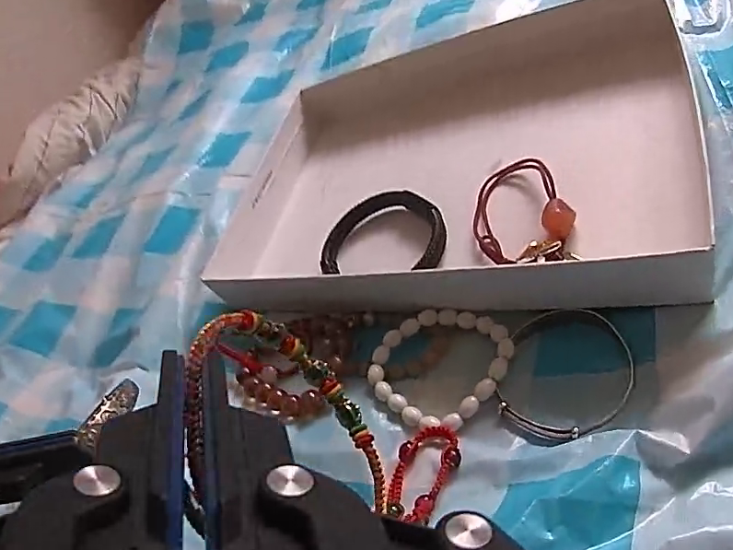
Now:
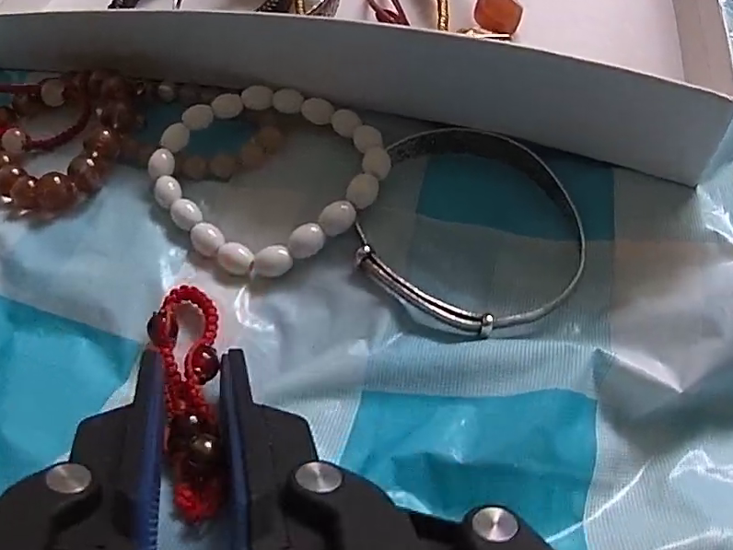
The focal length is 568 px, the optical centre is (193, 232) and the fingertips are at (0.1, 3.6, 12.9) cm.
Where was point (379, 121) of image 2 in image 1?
[505, 318]
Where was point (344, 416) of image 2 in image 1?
[497, 498]
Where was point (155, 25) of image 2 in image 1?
[355, 283]
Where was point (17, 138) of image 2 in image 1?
[271, 372]
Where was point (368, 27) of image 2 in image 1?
[486, 269]
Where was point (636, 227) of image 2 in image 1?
[670, 344]
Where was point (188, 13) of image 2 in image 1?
[376, 274]
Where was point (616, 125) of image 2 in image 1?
[646, 286]
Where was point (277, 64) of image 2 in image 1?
[437, 295]
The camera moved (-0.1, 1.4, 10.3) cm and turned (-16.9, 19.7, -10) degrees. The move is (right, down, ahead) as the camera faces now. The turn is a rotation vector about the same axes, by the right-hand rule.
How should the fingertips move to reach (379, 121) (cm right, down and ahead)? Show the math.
Match in image 1: (505, 318)
Lens distortion: too large to triangulate
Estimated depth ≈ 15.9 cm
Right of the camera ≈ 5.5 cm
Down from the camera ≈ -3.3 cm
Offset = (right, down, depth) - fingertips = (5.5, -3.3, 15.9) - (0.1, 3.6, 12.9) = (5.4, -6.9, 3.0) cm
If I closed now, would that point be between the fingertips? no
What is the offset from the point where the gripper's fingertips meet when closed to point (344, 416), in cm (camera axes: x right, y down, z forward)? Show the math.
Match in image 1: (497, 498)
Lens distortion: too large to triangulate
Estimated depth ≈ 11.0 cm
Right of the camera ≈ 3.1 cm
Down from the camera ≈ 3.8 cm
Offset = (right, down, depth) - fingertips = (3.1, 3.8, 11.0) - (0.1, 3.6, 12.9) = (3.0, 0.2, -1.9) cm
If I closed now, would that point be between the fingertips? maybe
